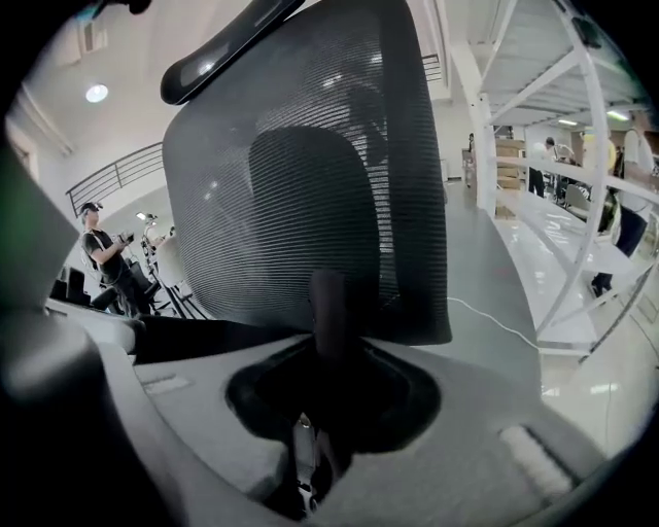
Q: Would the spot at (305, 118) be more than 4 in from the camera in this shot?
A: Yep.
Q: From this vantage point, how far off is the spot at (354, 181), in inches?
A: 4.7 in from the camera.
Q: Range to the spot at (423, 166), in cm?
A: It's roughly 10.3 cm from the lens.
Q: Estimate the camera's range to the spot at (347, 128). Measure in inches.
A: It's 4.4 in away.
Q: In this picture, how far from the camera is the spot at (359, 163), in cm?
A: Close to 11.6 cm.
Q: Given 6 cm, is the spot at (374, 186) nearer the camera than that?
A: Nope.
